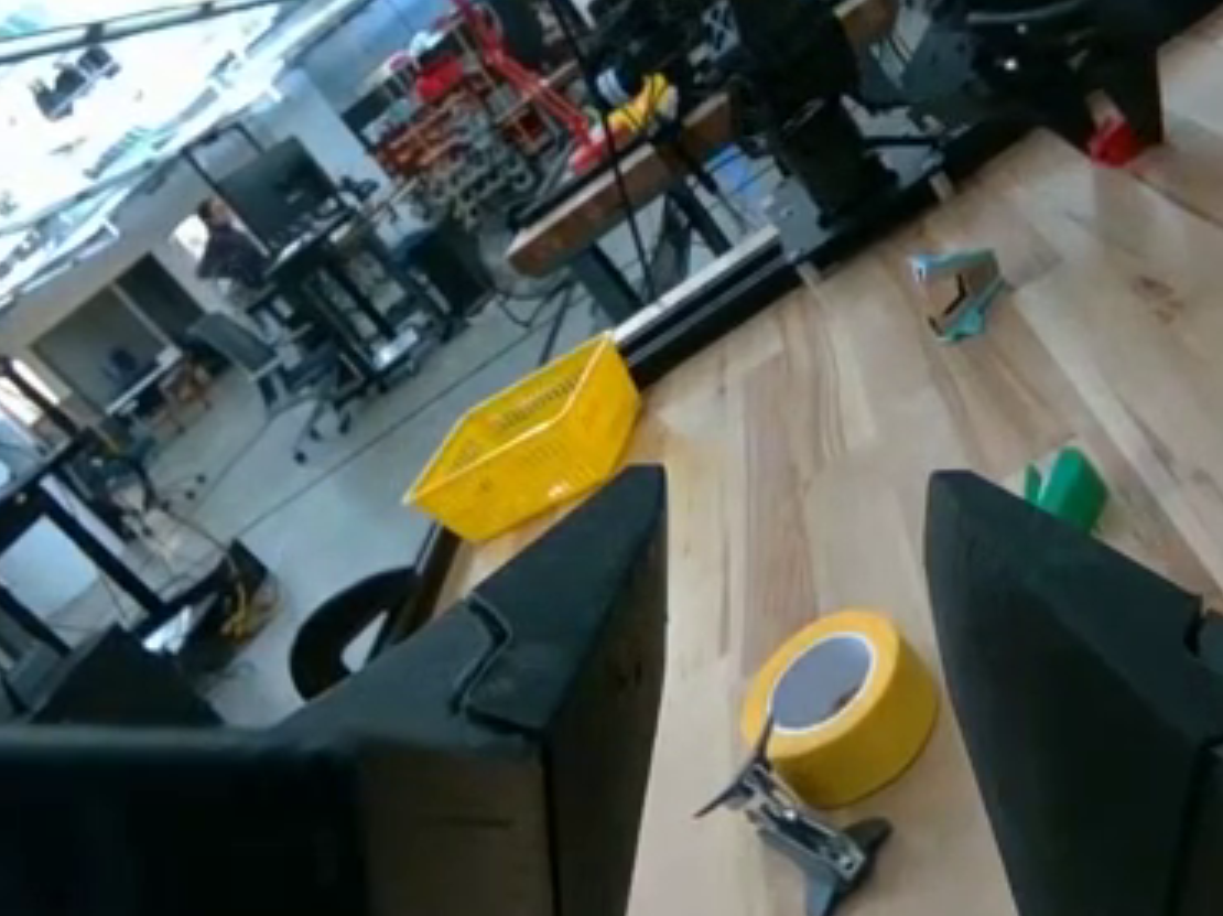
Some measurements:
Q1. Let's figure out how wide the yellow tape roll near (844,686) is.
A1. The width across the yellow tape roll near (844,686) works out to 5.6 centimeters.

